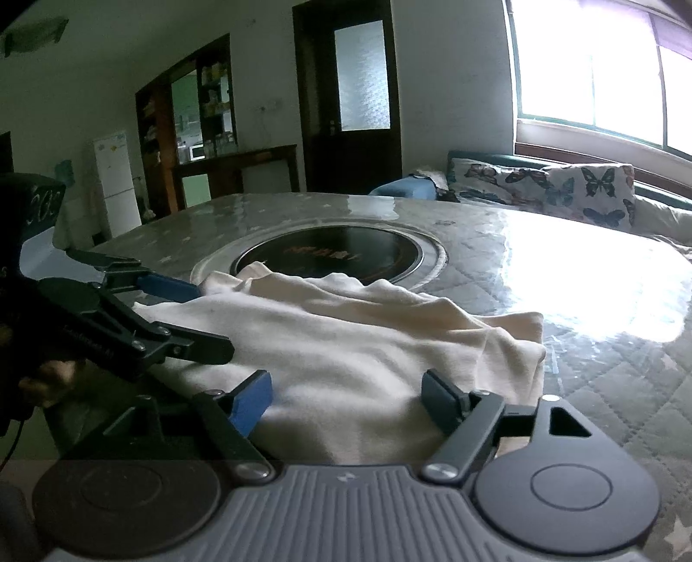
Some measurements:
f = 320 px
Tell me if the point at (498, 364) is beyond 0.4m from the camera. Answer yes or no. no
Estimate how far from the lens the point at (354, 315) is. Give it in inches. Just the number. 9.0
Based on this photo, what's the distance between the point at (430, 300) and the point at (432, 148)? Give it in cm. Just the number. 211.7
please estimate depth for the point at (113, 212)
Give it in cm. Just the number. 339.5
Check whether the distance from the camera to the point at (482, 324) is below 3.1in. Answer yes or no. no
